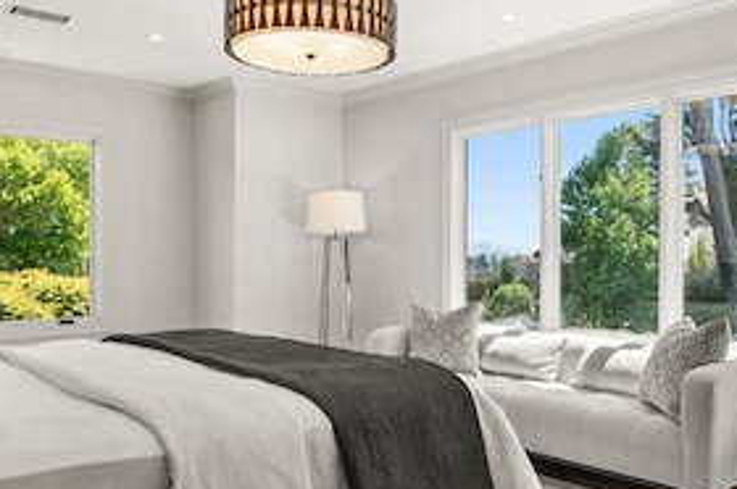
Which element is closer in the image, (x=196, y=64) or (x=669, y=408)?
(x=669, y=408)

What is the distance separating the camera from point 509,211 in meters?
5.39

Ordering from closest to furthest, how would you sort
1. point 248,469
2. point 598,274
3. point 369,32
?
1. point 248,469
2. point 369,32
3. point 598,274

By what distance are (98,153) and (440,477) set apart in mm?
4421

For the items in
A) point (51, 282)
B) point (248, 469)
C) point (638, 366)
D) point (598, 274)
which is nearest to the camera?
point (248, 469)

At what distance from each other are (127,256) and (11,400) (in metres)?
3.81

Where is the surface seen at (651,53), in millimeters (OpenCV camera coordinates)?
(1653, -1111, 4453)

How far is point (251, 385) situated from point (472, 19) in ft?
9.30

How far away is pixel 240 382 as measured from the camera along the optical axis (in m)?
2.43

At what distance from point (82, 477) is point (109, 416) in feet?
1.24

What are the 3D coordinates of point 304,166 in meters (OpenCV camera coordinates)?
(-0.52, -0.62, 6.14)

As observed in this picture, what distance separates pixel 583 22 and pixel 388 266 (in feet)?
7.89

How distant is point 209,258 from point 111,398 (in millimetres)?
3992

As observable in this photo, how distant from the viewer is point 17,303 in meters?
5.56

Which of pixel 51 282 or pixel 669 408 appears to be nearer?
pixel 669 408

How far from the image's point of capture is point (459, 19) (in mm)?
4402

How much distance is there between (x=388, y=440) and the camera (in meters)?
2.24

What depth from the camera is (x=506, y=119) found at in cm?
523

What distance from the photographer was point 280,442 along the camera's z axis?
200 centimetres

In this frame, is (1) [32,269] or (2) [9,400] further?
(1) [32,269]

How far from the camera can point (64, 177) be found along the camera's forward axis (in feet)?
19.0

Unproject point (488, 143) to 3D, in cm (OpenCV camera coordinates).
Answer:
(87, -73, 551)

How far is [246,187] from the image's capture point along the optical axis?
228 inches
